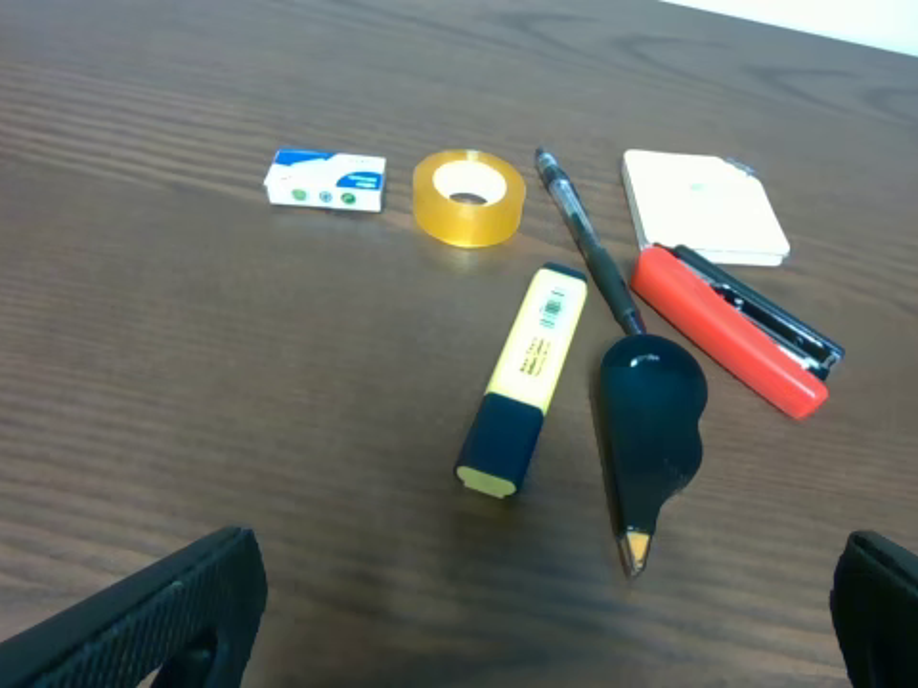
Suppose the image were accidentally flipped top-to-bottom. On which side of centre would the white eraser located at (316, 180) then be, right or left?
left
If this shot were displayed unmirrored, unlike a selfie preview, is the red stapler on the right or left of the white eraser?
right
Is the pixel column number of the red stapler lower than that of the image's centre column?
no
